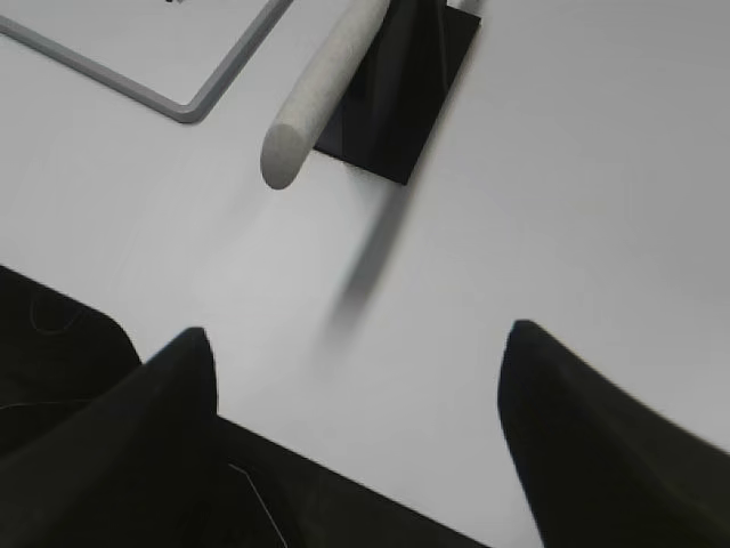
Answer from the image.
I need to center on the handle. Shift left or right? I'm going with left.
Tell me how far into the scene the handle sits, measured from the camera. Looks like 23.0 cm.
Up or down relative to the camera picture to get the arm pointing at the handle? Up, in the image.
